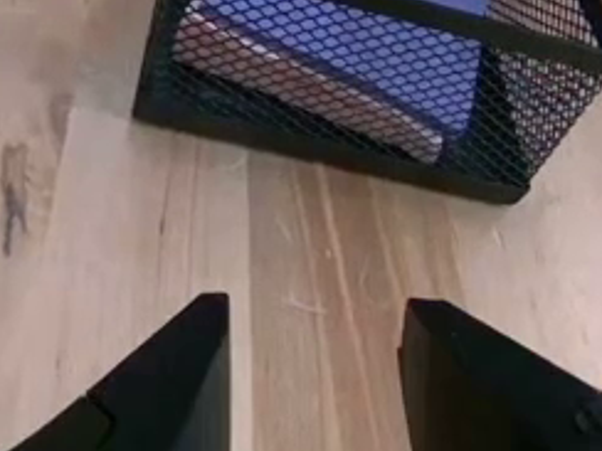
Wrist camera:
Looking at this photo, what's the depth of point <581, 245>?
About 0.218 m.

Quick one: point <302, 353> nearer the lens than point <257, 151>?
yes

Quick one: point <297, 287> nearer the lens than point <430, 427>?
no

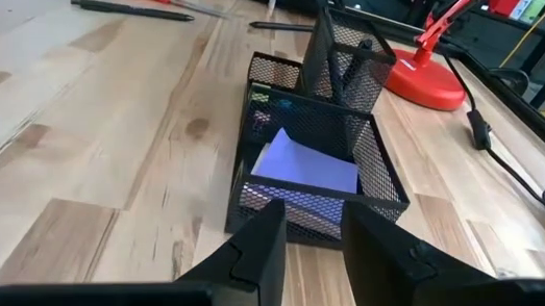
Looking at this photo, what's the depth of point <314, 80>?
About 0.293 m.

Quick one: point <279, 66> nearer the lens than point <183, 144>?
no

Quick one: point <471, 238> nearer the lens than point <17, 31>?
yes

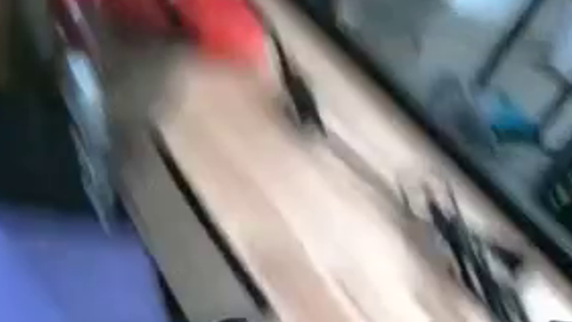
Looking at this photo, what's the depth of point <487, 86>?
About 3.766 m.

Quick one: point <391, 96> nearer the lens than point <524, 21>?
yes

Quick one: point <202, 284> nearer the lens than point <351, 188>?
yes

